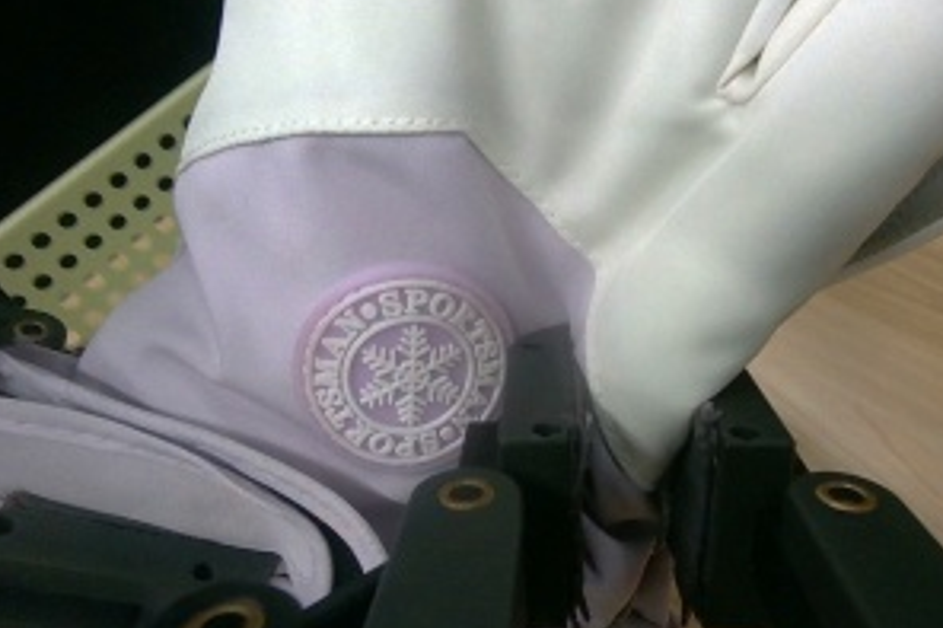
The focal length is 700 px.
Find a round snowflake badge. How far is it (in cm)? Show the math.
Location: (406, 345)
Edges: (304, 371), (504, 371)
Span in pixels = 504 − 304 = 200 px
Actual span ≈ 2.5 cm
Depth = focal length × actual span / span in pixels = 700 × 2.5 / 200 = 8.8 cm
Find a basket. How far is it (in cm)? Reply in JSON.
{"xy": [84, 240], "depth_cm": 34.1}
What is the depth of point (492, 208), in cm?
8.4
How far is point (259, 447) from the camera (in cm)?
9.0
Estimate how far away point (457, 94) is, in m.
0.078
